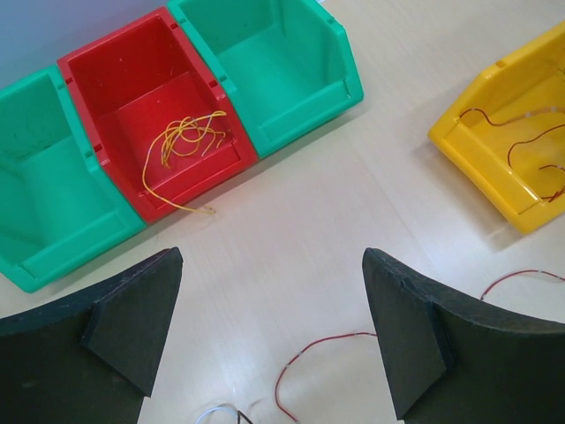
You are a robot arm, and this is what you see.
To reach the yellow bin located at [500, 132], the hand has to go right.
The left/right displacement of the red bin located at [142, 79] relative to the tool tip is 15 centimeters to the left.
In the pointing direction, the distance still to close between the jaws and the yellow bin located at [500, 132] is 19 centimeters.
